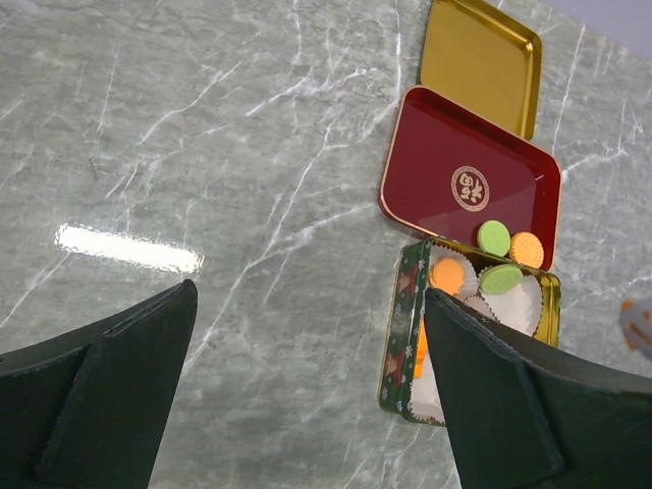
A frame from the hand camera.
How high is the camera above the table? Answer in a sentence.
The camera is at 36.4 centimeters.
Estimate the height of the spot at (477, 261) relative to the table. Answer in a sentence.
Its height is 2.6 centimeters.
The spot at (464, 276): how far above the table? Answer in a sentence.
Its height is 2.2 centimeters.
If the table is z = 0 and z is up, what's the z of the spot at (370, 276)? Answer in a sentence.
It's 0.0 centimeters up.
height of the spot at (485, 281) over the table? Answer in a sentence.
It's 2.7 centimeters up.
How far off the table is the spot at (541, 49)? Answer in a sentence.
Its height is 1.5 centimeters.
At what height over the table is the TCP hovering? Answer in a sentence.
The tips are 22.1 centimeters up.
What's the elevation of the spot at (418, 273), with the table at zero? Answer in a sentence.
It's 4.3 centimeters up.
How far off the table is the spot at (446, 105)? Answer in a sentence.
Its height is 1.6 centimeters.
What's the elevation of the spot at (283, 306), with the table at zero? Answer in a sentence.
It's 0.0 centimeters up.
